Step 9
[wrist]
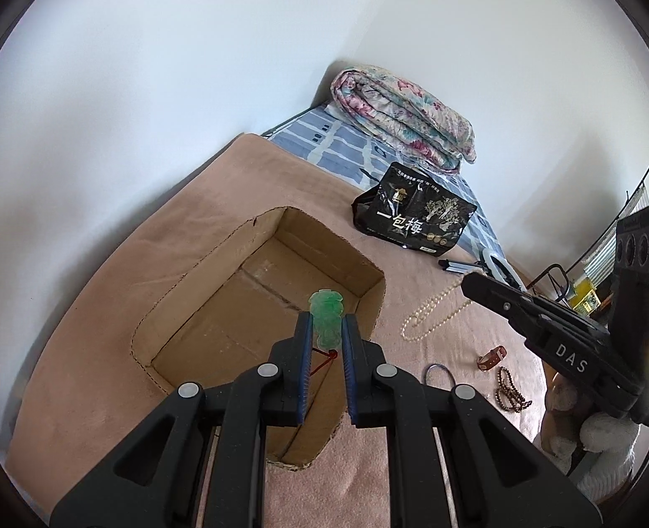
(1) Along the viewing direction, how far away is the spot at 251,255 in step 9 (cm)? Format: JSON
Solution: {"value_cm": 32.1}
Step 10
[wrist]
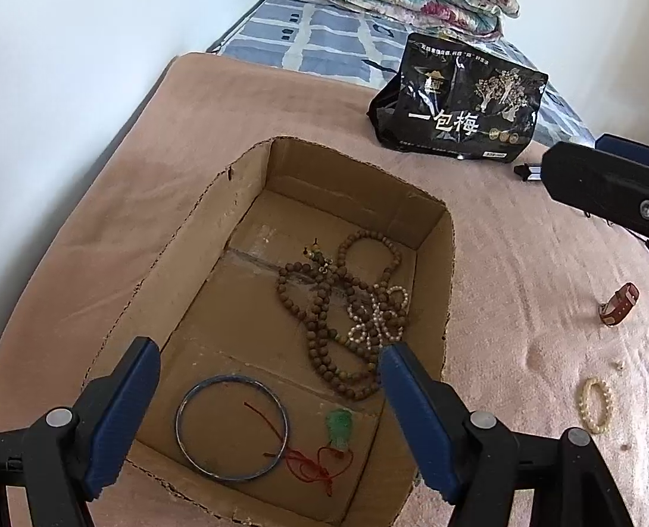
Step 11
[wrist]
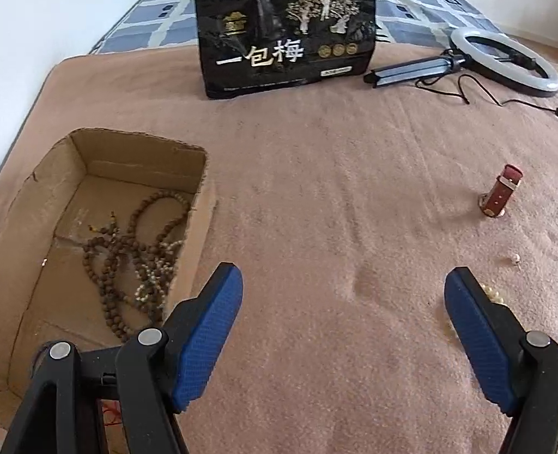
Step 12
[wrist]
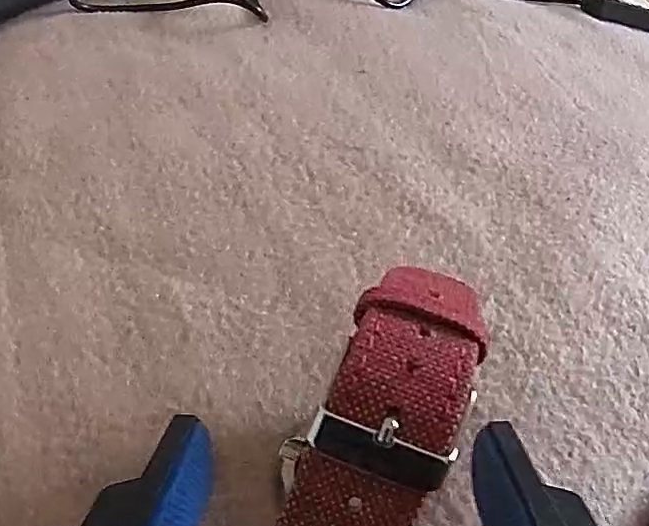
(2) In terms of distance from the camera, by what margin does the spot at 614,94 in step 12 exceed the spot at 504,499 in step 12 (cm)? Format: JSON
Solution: {"value_cm": 16.4}
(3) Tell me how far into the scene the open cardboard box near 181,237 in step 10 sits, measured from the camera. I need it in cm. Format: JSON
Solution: {"value_cm": 21.7}
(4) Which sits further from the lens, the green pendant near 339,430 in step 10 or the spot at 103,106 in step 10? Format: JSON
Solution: {"value": "spot at 103,106 in step 10"}
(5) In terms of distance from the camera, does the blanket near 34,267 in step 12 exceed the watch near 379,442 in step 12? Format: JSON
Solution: {"value": true}
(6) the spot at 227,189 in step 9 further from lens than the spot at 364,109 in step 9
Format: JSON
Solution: {"value": false}
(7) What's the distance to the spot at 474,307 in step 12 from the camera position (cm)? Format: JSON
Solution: {"value_cm": 10.1}
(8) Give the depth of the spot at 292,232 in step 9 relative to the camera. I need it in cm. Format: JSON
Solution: {"value_cm": 35.2}
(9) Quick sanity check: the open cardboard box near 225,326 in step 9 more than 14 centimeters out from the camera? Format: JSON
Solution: {"value": true}
